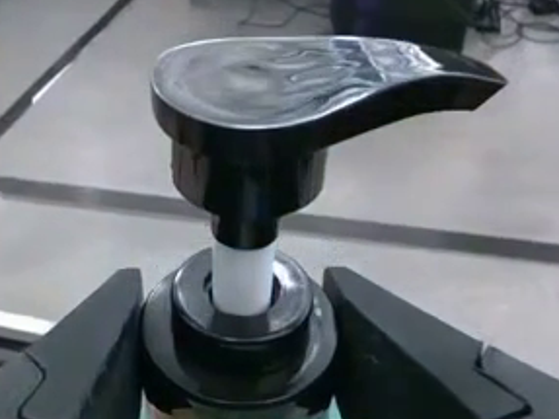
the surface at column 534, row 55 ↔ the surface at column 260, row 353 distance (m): 2.55
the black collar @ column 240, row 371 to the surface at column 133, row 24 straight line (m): 2.77
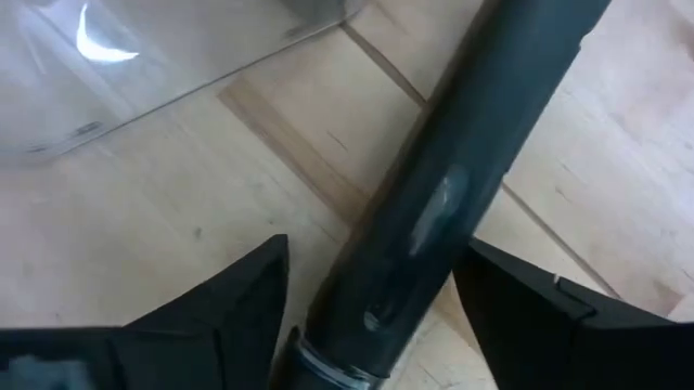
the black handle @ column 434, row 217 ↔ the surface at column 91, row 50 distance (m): 0.11
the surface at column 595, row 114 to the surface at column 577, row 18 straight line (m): 0.04
